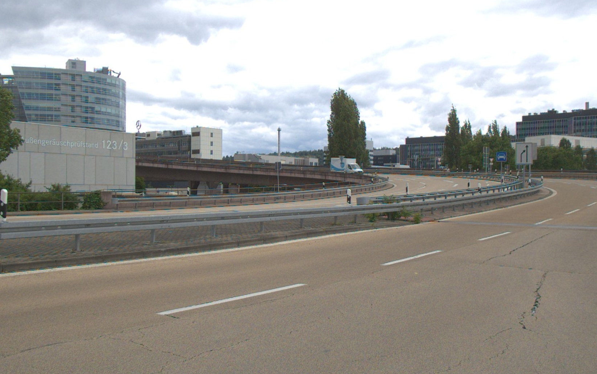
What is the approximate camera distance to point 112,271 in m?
10.1

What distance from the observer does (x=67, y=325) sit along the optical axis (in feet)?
20.5

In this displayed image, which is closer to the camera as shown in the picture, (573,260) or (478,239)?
(573,260)

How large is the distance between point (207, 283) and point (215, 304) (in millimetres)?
1720

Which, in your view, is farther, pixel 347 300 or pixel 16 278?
pixel 16 278

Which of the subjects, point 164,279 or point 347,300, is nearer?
point 347,300

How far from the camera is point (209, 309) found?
23.7 feet

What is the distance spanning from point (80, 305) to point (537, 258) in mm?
9755

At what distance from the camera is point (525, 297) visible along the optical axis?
8.62 meters

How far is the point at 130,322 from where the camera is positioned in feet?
21.3

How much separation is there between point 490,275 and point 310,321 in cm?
505

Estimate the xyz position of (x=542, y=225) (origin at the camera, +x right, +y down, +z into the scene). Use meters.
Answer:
(8.85, 1.32, 21.31)

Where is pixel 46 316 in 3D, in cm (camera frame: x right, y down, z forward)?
(-287, 140, 663)

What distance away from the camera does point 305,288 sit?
897 cm

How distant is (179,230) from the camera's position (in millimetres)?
16628

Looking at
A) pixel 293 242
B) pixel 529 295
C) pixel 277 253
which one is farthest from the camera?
pixel 293 242

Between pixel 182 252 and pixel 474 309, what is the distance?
289 inches

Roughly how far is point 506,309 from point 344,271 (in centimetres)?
363

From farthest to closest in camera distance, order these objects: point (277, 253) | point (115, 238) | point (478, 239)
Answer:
point (478, 239), point (115, 238), point (277, 253)

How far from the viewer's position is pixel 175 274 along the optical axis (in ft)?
32.8

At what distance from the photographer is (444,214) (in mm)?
26447

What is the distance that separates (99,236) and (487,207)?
21.6 meters

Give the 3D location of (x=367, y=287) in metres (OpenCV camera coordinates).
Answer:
(1.08, 1.50, 9.20)
